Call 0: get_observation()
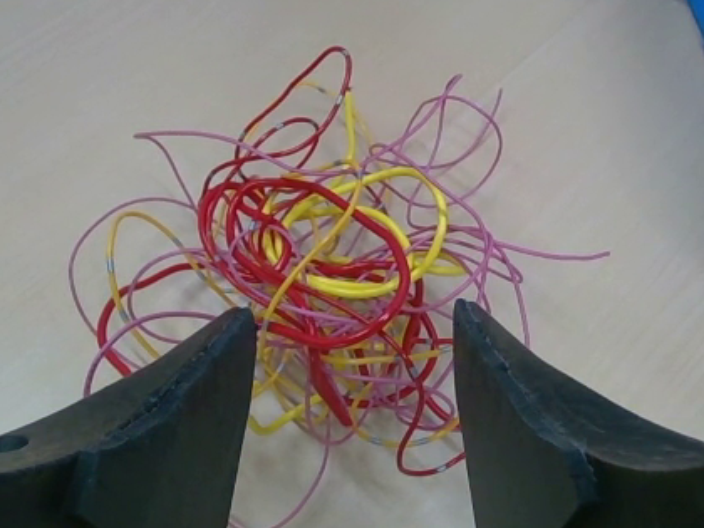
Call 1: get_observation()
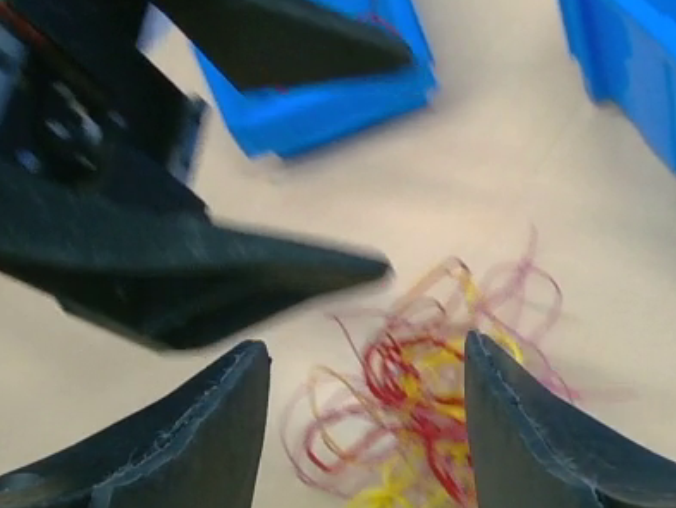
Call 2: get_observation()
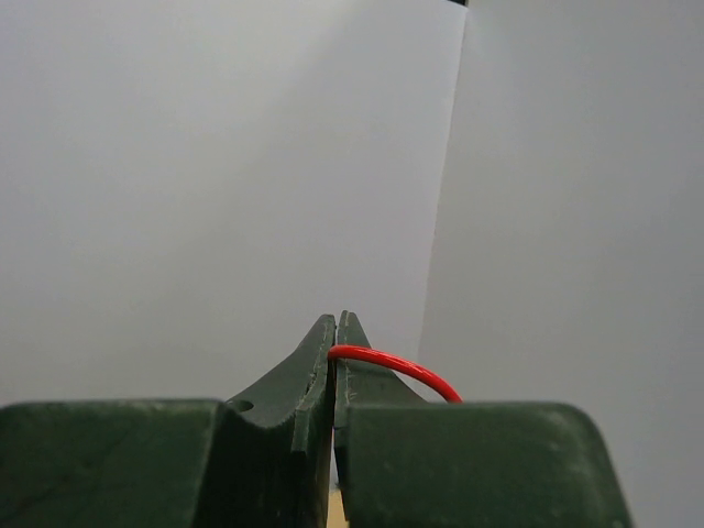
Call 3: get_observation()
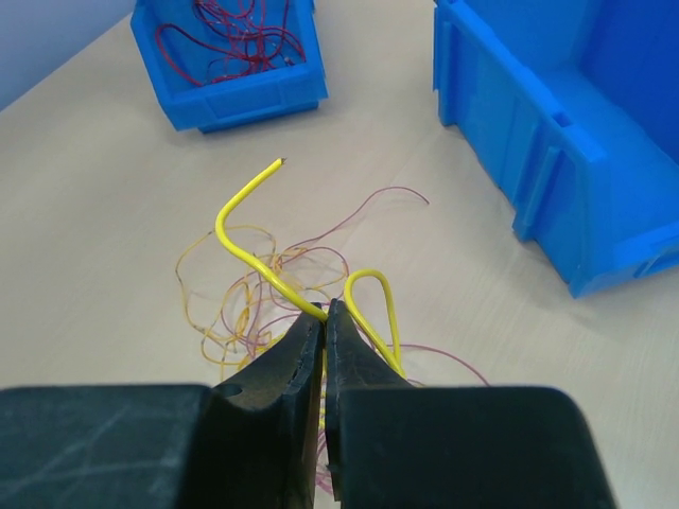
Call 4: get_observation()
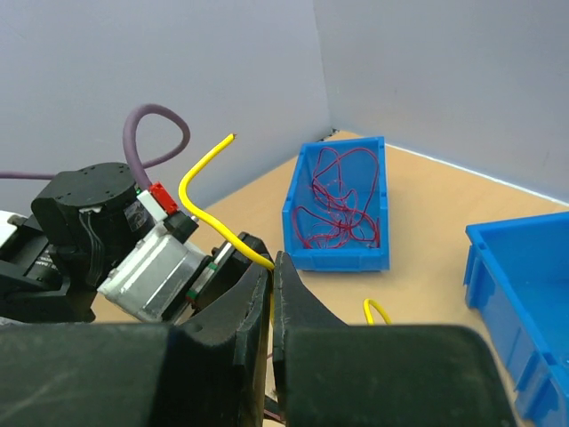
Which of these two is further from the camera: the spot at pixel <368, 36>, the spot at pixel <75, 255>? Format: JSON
{"answer": "spot at pixel <368, 36>"}
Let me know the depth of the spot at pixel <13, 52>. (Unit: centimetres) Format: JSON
{"answer_cm": 52}
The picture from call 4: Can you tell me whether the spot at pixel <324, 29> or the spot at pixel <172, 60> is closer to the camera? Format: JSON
{"answer": "spot at pixel <172, 60>"}
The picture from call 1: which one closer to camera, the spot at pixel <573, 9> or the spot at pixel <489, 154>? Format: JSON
{"answer": "spot at pixel <573, 9>"}
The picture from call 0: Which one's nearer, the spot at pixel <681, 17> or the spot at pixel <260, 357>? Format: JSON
{"answer": "spot at pixel <260, 357>"}
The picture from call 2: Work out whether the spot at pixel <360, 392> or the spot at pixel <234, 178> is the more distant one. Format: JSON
{"answer": "spot at pixel <234, 178>"}
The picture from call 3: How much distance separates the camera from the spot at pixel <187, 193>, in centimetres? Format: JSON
{"answer_cm": 39}
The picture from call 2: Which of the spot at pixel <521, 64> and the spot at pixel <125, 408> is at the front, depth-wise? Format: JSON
{"answer": "spot at pixel <125, 408>"}
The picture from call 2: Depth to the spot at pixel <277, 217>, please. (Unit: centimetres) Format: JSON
{"answer_cm": 71}
